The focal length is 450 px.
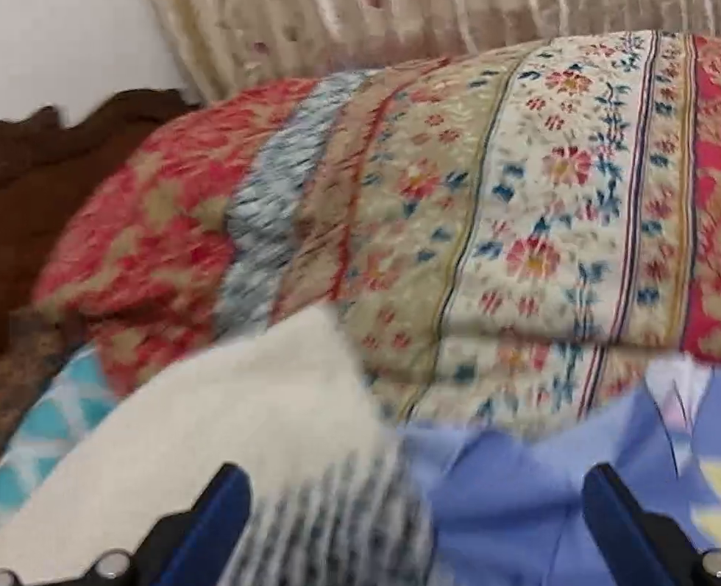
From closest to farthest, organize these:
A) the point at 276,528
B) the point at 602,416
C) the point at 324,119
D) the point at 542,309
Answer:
the point at 276,528
the point at 602,416
the point at 542,309
the point at 324,119

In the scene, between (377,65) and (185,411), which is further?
(377,65)

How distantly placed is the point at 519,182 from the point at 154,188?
1.439 feet

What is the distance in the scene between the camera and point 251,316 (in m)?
0.477

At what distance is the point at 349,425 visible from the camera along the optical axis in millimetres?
244

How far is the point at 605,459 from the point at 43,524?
0.411 meters

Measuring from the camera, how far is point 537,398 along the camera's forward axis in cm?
30.3

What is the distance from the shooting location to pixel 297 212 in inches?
18.57

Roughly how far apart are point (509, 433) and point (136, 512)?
0.827ft

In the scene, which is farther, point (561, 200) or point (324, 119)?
point (324, 119)

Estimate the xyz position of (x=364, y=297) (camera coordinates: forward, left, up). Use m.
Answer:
(0.408, -0.004, -0.004)

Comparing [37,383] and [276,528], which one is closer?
[276,528]

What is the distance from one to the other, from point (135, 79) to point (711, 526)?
131.6cm

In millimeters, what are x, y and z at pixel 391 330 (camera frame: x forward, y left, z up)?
(386, -26, -32)

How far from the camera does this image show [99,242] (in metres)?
0.539

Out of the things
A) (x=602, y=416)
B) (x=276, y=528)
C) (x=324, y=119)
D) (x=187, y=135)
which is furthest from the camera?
(x=187, y=135)

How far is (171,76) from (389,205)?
3.260ft

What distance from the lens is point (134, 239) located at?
525 millimetres

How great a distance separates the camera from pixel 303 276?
45.6cm

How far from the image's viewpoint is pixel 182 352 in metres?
0.504

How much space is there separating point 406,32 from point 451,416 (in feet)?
2.891

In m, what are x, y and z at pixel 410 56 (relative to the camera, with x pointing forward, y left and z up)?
(0.923, -0.096, 0.539)

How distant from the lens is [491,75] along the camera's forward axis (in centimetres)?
40.7
